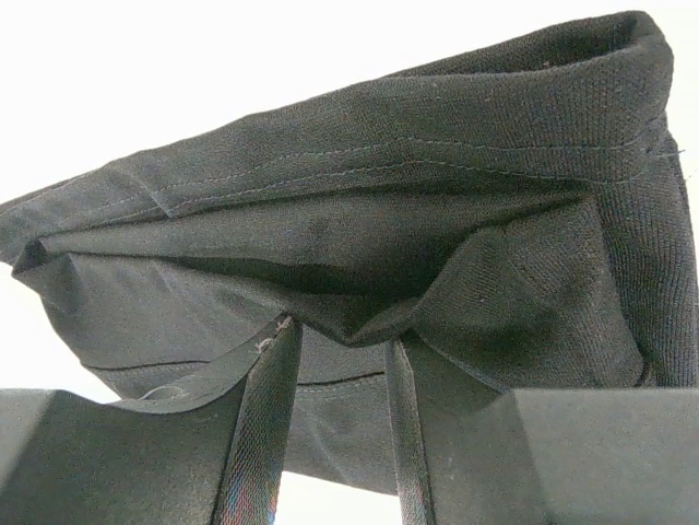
The actual distance between the surface at (646, 84) and the surface at (435, 287) is close to 6.4 cm.
Of the surface at (251, 410) and the surface at (435, 287), the one in front from the camera's view is the surface at (251, 410).
A straight line from the surface at (530, 261) to the surface at (251, 410) would be 7.1 cm long.
The surface at (218, 237) lies at roughly 15.1 cm from the camera.
Measured in 3D, the distance from the surface at (641, 251) to the surface at (218, 237) is 12.6 cm.
From the viewpoint of this photo, the surface at (530, 261) is 10.2 cm away.
The z-distance from the camera to the surface at (646, 84) is 7.5 cm.
The range from the camera to the surface at (641, 251) is 9.5 cm.
